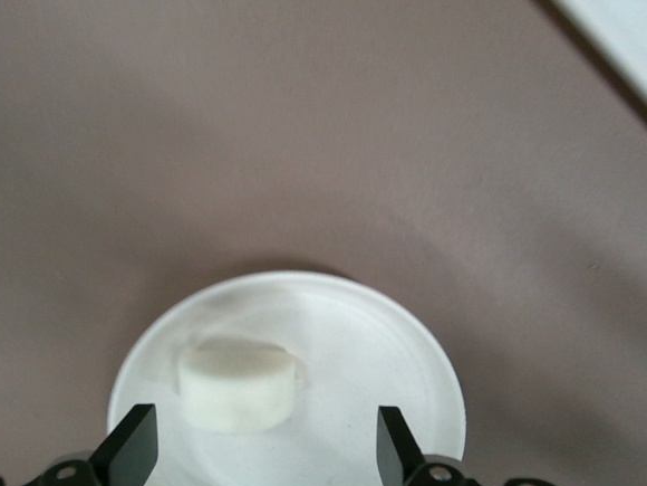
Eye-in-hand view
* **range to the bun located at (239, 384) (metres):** 0.23
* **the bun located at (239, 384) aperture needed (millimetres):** 66
